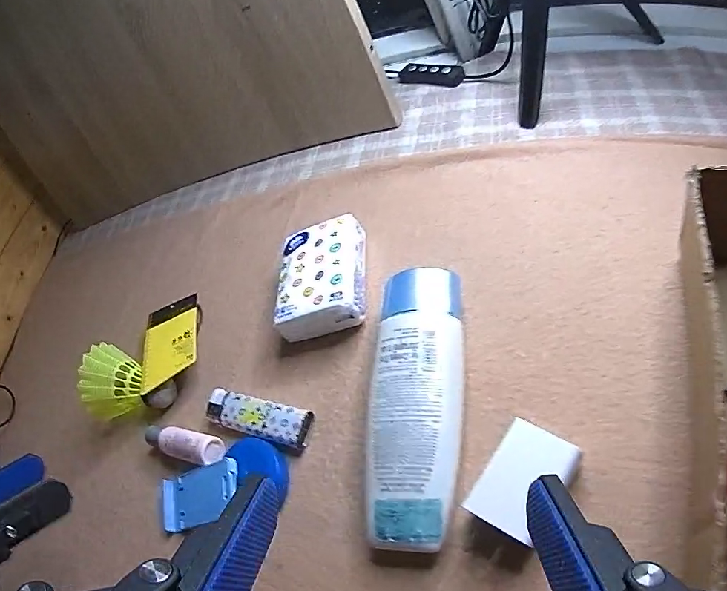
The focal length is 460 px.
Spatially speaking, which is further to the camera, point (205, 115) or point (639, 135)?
point (205, 115)

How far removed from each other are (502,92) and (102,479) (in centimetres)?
45.3

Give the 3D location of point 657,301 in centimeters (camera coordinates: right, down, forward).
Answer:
(14.6, -0.1, 19.6)

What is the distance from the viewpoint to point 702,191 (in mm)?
163

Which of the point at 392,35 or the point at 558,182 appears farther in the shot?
the point at 392,35

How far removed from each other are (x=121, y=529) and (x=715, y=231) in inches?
16.45

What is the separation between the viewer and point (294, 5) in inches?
12.01

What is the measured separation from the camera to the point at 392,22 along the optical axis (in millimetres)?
426

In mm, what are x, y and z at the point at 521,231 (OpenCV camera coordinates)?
(91, -39, 255)

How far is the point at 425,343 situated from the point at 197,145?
35.6 centimetres

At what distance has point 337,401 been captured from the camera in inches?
9.73

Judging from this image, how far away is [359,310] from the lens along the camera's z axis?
0.845 feet

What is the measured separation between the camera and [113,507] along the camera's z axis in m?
0.285

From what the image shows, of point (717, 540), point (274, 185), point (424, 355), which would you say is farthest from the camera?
point (274, 185)

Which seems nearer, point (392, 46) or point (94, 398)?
point (94, 398)

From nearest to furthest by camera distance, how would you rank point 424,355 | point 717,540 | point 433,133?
point 717,540, point 424,355, point 433,133

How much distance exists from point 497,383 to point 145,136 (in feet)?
1.465

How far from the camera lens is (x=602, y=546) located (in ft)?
0.233

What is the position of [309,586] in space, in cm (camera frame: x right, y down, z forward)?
(-3.0, 14.4, 19.5)

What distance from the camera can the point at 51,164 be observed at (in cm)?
51.9

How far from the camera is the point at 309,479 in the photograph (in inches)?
9.00

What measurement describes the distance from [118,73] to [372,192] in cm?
31.2

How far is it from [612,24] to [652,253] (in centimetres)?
27.7
